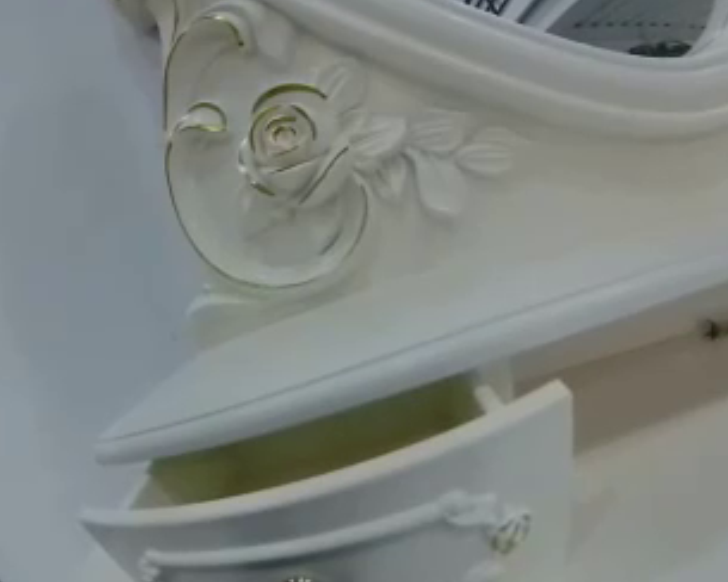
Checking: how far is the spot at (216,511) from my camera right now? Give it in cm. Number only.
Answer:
8.5
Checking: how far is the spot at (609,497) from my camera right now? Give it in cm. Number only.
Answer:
13.3
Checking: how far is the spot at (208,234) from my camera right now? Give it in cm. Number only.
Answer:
22.7
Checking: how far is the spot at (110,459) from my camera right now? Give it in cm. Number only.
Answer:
11.7
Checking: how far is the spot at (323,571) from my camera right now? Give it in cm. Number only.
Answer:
8.4
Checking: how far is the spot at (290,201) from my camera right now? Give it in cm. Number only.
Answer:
21.8
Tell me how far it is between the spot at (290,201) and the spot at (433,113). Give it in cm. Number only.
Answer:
9.8
